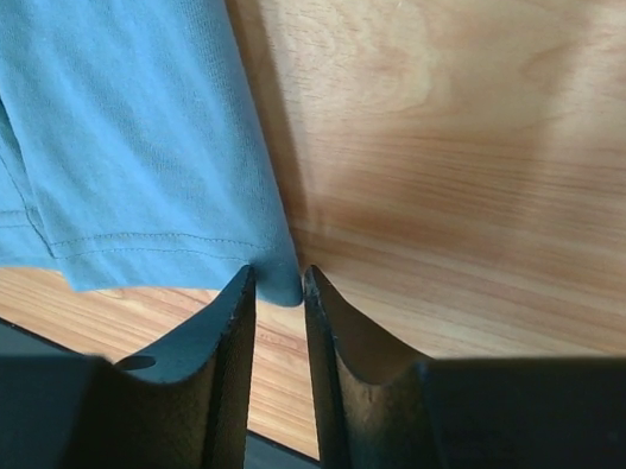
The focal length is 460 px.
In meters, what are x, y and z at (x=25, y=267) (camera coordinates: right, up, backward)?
(-0.142, -0.017, -0.217)

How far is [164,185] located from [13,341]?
17.5 centimetres

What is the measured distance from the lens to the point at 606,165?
0.358ft

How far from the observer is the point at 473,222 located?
0.13m

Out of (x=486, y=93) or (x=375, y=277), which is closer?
(x=486, y=93)

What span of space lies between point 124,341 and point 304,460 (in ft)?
0.33

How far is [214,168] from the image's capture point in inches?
5.54

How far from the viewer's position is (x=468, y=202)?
125 millimetres

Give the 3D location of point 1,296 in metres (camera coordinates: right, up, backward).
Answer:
(-0.169, -0.034, -0.239)

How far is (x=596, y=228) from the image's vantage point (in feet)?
0.38

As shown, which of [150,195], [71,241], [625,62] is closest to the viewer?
[625,62]

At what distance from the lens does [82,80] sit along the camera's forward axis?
14.4cm

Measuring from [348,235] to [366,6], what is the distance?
64 millimetres

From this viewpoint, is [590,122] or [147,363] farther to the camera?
[590,122]

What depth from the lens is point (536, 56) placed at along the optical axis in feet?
0.34

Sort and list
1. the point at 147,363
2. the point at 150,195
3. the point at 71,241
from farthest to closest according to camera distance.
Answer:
the point at 71,241
the point at 150,195
the point at 147,363

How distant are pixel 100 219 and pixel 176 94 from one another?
69 mm

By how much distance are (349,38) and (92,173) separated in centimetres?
10.7

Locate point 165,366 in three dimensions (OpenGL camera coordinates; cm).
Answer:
(-2.3, -2.1, -7.2)

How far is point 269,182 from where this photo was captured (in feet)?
0.45

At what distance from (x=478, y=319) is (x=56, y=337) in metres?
0.21

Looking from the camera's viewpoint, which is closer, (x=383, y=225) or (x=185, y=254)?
(x=383, y=225)

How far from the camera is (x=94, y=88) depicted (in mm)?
144
